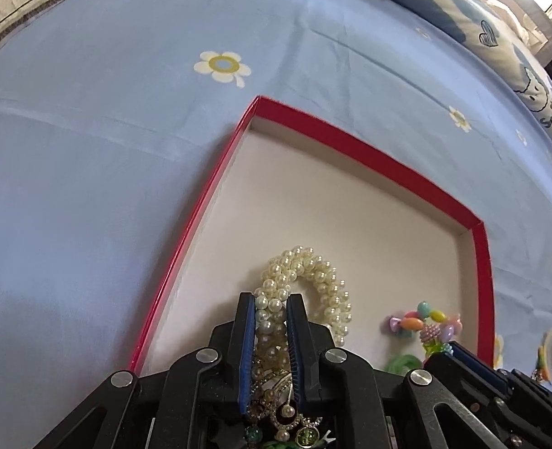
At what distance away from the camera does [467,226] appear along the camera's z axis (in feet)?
0.671

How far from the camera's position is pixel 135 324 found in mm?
111

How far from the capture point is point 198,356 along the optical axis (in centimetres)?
7.4

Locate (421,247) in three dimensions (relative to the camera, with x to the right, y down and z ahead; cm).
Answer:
(10.9, 1.7, 19.0)

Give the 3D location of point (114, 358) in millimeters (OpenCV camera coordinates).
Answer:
(-72, 60, 101)

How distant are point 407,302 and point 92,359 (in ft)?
0.603

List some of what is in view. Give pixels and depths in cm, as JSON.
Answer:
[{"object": "red-rimmed box", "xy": [173, 259], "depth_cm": 10.6}, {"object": "blue floral bedsheet", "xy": [77, 158], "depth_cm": 13.3}]

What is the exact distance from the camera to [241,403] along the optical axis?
62 millimetres

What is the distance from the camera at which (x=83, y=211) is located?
0.404 ft

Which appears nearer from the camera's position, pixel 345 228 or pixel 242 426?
pixel 242 426

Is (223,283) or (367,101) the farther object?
(367,101)

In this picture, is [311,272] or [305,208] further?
[305,208]

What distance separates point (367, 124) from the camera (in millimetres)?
226

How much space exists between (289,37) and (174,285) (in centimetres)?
26.8

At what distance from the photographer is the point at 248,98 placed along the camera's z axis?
193mm

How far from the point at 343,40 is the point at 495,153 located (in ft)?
0.915

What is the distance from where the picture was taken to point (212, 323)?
0.125 meters

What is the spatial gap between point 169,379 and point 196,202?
10.0cm
